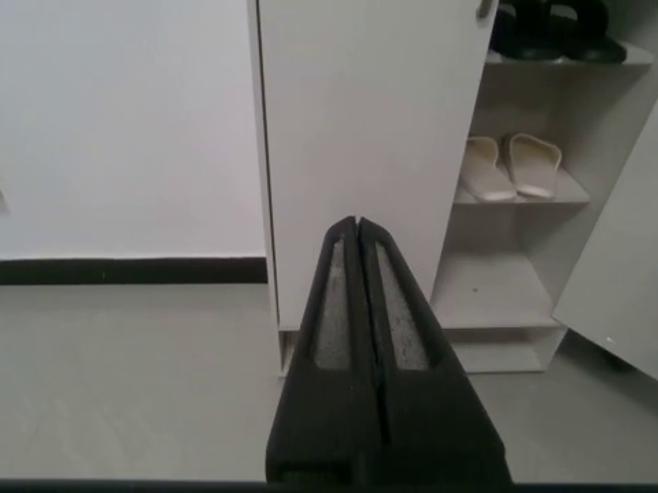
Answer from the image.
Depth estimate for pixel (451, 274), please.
813mm
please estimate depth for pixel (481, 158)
709mm
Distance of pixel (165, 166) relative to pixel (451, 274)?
545mm
